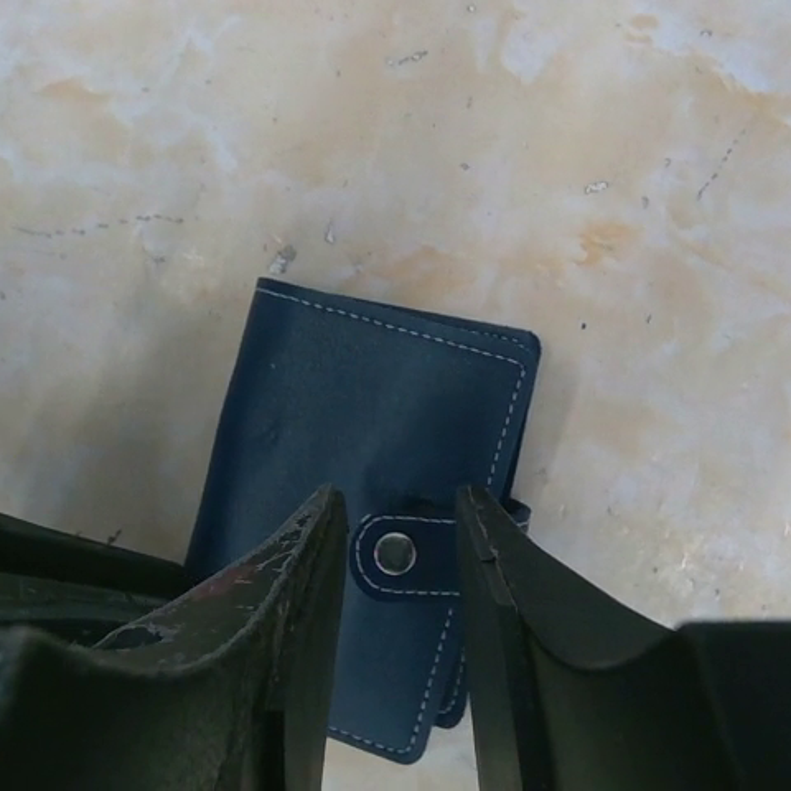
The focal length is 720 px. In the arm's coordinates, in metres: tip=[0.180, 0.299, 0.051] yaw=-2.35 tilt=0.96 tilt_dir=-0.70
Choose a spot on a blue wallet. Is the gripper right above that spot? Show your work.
Blue wallet: at (379, 391)
Going straight down, the gripper lands at: (418, 492)
Gap right in the image: about -0.009 m
Gap up in the image: about 0.025 m
Image right, in the arm's axes = (cos(yaw), sin(yaw)) = (cos(-2.35), sin(-2.35)) = (-0.703, -0.711)
Image up, in the arm's axes = (-sin(yaw), cos(yaw)) = (0.711, -0.703)
Move = gap right * image right + gap up * image up = -0.009 * (-0.703, -0.711) + 0.025 * (0.711, -0.703) = (0.024, -0.011) m
New position = tip + move = (0.180, 0.299) + (0.024, -0.011) = (0.204, 0.288) m
Length of the move = sqrt(0.024^2 + (-0.011)^2) = 0.026 m
Lined up (within 0.02 m)? 0.026 >= 0.02, so no
